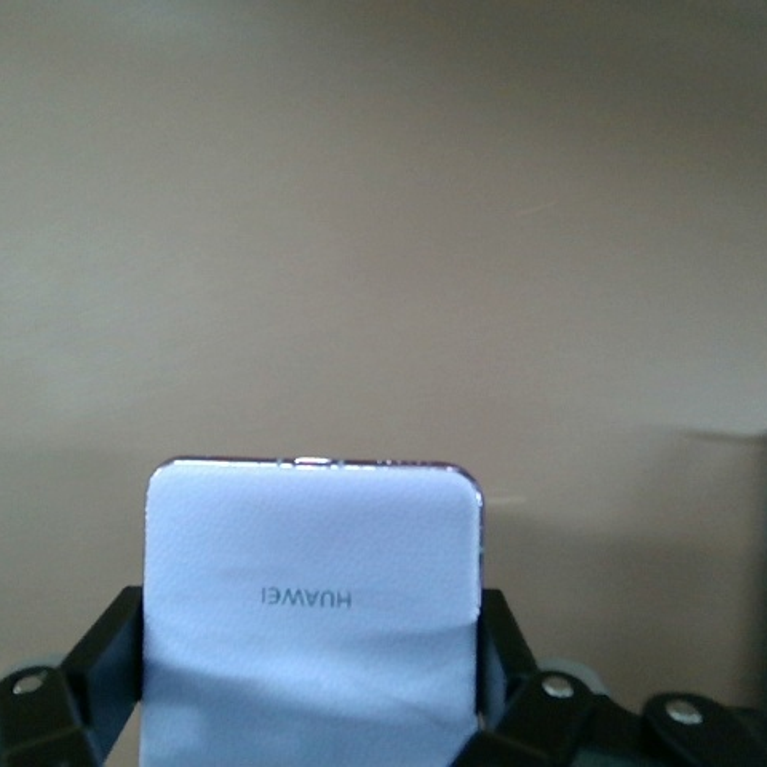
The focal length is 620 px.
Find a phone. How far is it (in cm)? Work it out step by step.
Pixel: (313, 584)
Endpoints: (144, 612), (478, 612)
Size in the image = 478 - 144 = 334 px
Real size ≈ 7.7 cm
Distance from the camera = focal length × real size / size in the image = 620 × 7.7 / 334 = 14.3 cm
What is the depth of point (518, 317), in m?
0.289
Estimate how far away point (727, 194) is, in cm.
30.5
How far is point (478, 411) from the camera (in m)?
0.283
